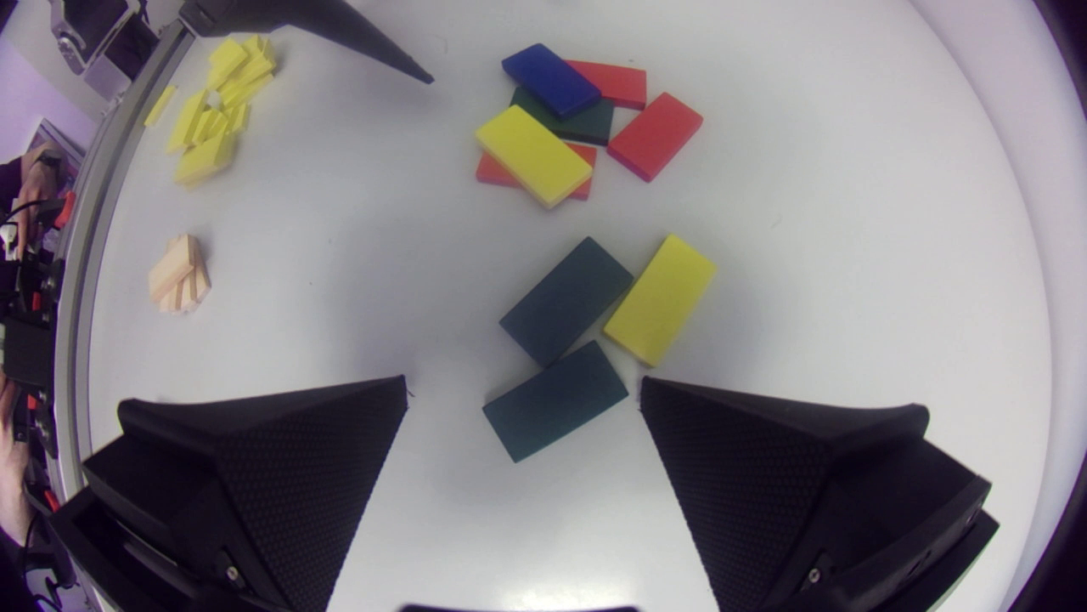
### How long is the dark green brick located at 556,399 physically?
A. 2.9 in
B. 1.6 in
B

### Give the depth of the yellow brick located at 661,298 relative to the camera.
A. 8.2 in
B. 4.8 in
B

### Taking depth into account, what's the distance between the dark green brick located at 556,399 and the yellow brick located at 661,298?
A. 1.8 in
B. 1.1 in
A

